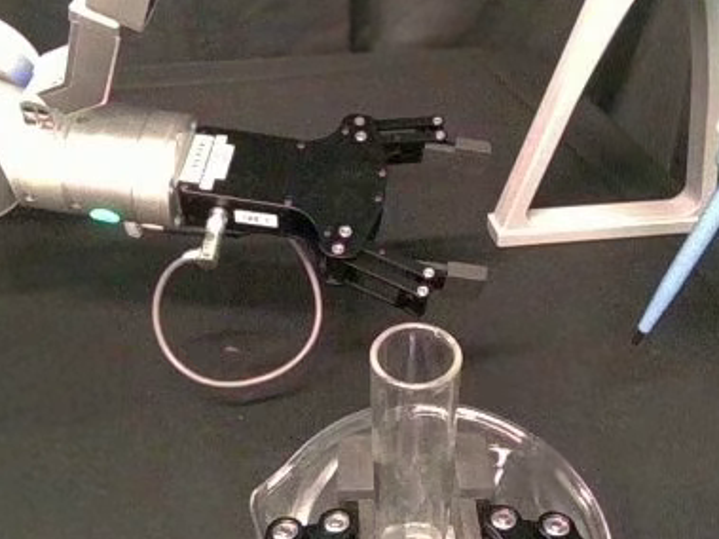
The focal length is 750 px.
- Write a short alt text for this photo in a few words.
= Robot arm near clear lab containers
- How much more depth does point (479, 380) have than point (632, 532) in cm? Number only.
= 7.2
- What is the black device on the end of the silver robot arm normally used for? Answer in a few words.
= Gripping and moving objects
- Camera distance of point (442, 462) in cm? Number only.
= 14.5
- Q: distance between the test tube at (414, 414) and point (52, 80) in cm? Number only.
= 24.5
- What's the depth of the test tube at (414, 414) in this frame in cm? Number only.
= 14.0
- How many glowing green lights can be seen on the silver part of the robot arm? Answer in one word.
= One
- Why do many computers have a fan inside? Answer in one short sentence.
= A fan blows away heat so the parts don't get too hot.
